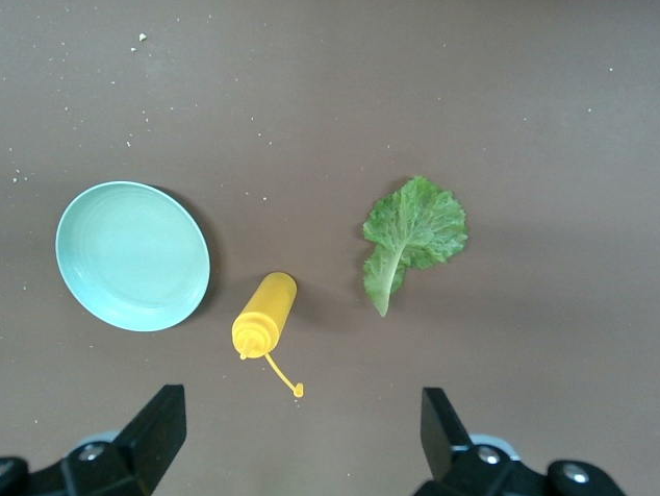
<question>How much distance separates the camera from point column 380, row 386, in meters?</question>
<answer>Approximately 0.564 meters.</answer>
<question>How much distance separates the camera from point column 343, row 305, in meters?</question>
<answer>Approximately 0.536 meters.</answer>
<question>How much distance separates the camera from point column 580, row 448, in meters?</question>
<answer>Approximately 0.570 meters.</answer>
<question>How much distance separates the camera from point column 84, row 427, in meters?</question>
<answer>Approximately 0.613 meters.</answer>
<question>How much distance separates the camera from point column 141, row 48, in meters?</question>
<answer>Approximately 0.463 meters.</answer>
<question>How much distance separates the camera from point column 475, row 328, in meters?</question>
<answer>Approximately 0.532 meters.</answer>
